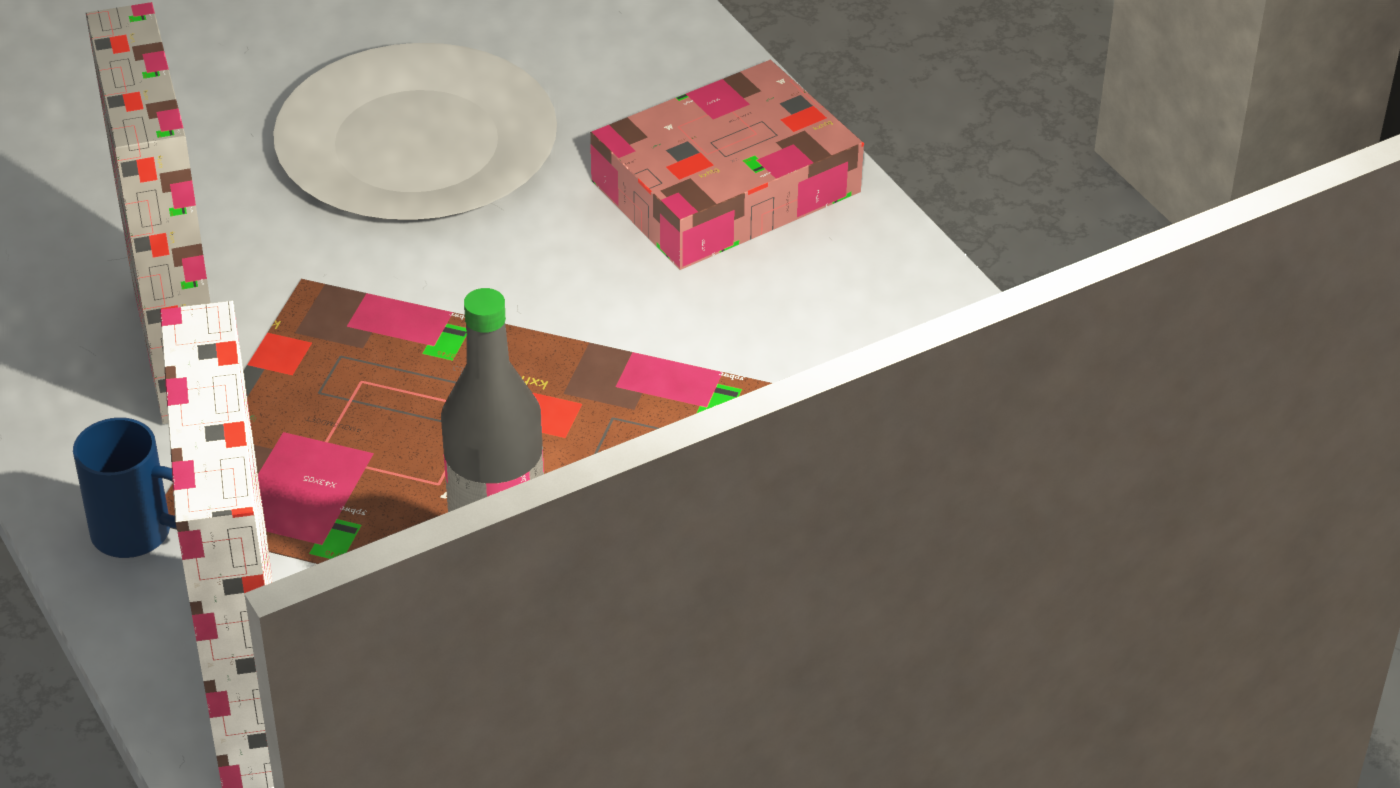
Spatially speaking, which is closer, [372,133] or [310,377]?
[310,377]

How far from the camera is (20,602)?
332.6 cm

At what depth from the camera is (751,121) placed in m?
2.617

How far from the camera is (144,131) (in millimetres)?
2213

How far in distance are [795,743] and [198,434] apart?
47.5 centimetres

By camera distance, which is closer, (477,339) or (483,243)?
(477,339)

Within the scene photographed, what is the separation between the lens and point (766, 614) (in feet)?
5.720

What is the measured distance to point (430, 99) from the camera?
8.945ft

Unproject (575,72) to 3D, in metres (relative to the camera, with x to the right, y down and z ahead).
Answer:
(-0.121, -0.313, 2.765)

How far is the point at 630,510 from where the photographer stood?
1612mm

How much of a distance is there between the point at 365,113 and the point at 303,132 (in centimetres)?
6.8

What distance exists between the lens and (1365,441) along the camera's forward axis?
1.986m

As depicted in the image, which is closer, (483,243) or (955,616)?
(955,616)

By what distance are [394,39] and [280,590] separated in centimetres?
136.1

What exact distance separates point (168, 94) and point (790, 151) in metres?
0.606

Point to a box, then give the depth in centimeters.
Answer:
(149, 171), 222.2 centimeters

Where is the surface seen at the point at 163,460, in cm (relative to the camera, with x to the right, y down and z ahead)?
(-44.9, 5.6, 237.8)

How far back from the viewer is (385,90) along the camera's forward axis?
2.734 metres
